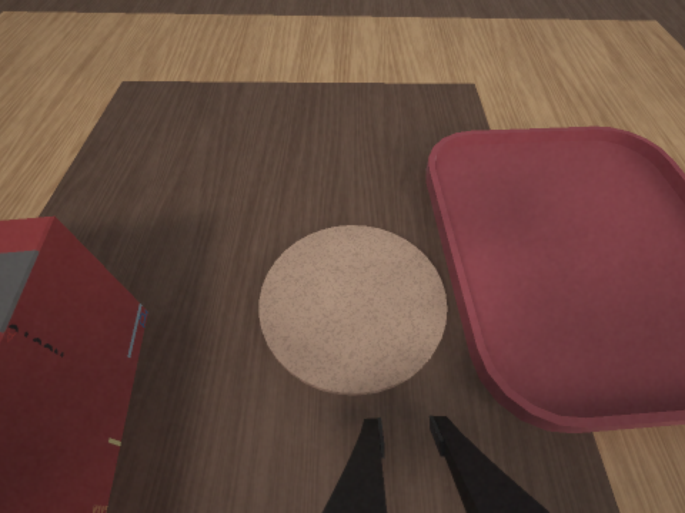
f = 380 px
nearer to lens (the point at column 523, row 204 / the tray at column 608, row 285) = The tray at column 608, row 285.
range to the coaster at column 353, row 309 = 190mm.
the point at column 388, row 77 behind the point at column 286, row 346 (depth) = 139mm.
